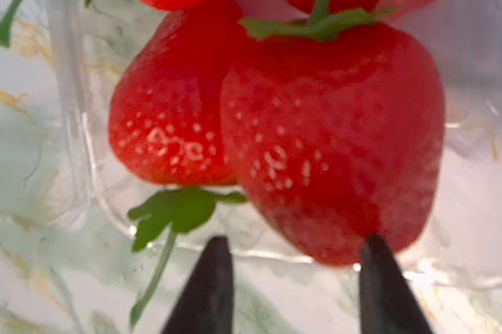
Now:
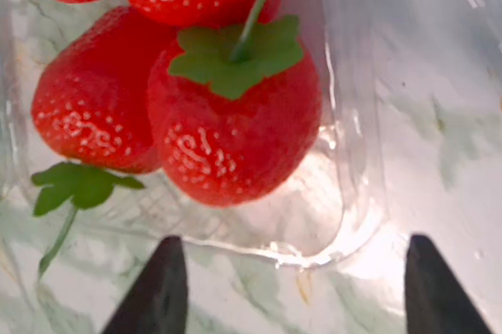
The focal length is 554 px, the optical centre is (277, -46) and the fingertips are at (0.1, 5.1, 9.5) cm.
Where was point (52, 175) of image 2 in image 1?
[150, 205]
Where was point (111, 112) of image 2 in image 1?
[197, 118]
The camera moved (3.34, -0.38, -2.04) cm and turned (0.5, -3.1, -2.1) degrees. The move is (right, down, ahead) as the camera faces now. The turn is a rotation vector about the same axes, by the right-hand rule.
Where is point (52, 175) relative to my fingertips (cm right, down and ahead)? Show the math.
Match in image 1: (150, 205)
Lens distortion: small
Without the rotation = (150, 205) rotated by (-0.5, 3.1, 2.1) degrees = (172, 204)
Shift in x = 172 - 52 = 120 px
Pixels from centre = 172 - 277 = -105 px
Depth = (focal length * move right - pixels from centre * move ahead) / shift = (554 * 3.34 - (-105) * (-2.04)) / 120 = (1850.36 - 214.2) / 120 = 1636.16 / 120 = 13.6 cm
Right of the camera ≈ -5.6 cm
Down from the camera ≈ 5.2 cm
From the fingertips = (right, down, depth) - fingertips = (-5.6, 5.2, 13.6) - (0.1, 5.1, 9.5) = (-5.7, 0.1, 4.1) cm
Between the fingers? no
